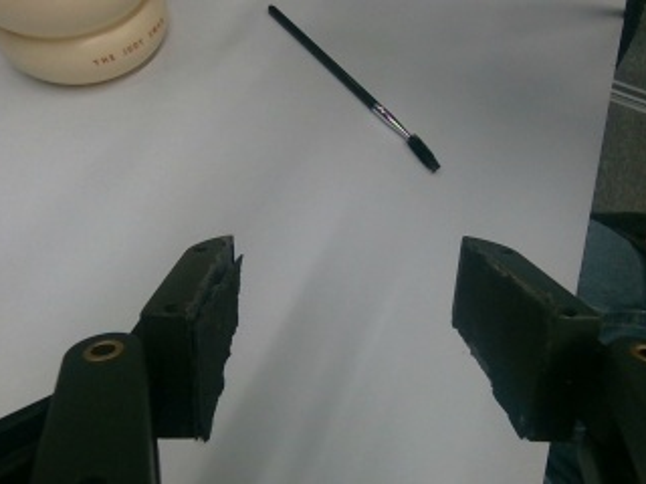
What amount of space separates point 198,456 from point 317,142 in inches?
6.82

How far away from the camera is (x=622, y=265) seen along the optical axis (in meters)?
0.35

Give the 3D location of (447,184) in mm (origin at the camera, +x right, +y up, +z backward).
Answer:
(70, 33, -250)

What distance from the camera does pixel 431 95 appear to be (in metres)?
0.28

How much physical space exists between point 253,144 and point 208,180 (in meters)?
0.04

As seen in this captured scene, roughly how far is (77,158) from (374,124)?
17.1 cm

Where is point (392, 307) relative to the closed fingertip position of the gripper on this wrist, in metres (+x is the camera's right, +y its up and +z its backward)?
(0.028, -0.024, -0.101)

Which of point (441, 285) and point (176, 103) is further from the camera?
point (176, 103)

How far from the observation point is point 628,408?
59 millimetres

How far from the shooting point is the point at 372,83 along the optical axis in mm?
281

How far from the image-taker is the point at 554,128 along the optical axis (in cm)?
27.6

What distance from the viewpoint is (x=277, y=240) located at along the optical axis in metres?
0.23

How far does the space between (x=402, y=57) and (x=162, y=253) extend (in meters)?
0.20

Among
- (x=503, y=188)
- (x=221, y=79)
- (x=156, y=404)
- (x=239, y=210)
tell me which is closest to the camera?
(x=156, y=404)

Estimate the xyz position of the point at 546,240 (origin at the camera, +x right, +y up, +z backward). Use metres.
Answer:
(0.120, 0.001, -0.238)

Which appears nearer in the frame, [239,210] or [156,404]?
[156,404]

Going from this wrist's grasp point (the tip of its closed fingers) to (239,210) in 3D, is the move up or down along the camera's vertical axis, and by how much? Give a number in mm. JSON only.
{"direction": "up", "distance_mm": 24}

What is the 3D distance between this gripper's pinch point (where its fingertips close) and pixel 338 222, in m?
0.12

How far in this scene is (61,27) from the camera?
22.2cm

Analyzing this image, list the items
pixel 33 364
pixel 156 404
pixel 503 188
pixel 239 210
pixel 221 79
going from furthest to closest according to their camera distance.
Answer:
pixel 221 79
pixel 503 188
pixel 239 210
pixel 33 364
pixel 156 404

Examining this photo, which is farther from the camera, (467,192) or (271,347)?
(467,192)

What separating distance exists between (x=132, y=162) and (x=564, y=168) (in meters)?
0.25

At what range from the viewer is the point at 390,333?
208 mm

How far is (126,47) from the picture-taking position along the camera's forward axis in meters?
0.25

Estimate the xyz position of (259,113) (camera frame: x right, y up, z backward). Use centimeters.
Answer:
(-3.8, 7.7, -26.2)

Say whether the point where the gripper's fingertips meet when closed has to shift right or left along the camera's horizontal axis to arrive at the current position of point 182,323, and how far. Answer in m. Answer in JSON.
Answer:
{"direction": "left", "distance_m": 0.028}

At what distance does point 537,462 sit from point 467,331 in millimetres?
130
